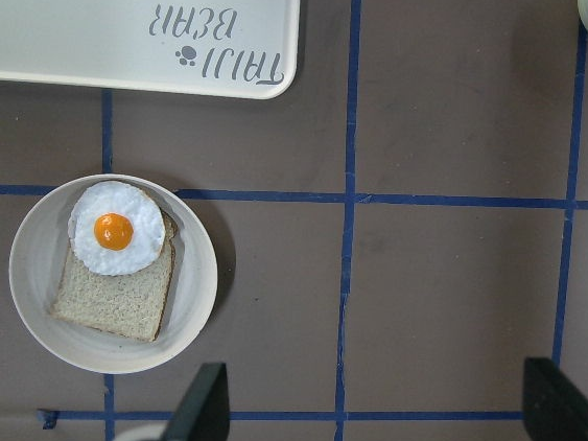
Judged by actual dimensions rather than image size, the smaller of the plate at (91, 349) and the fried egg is the fried egg.
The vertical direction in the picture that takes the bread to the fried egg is up.
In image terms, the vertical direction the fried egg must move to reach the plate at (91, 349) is down.
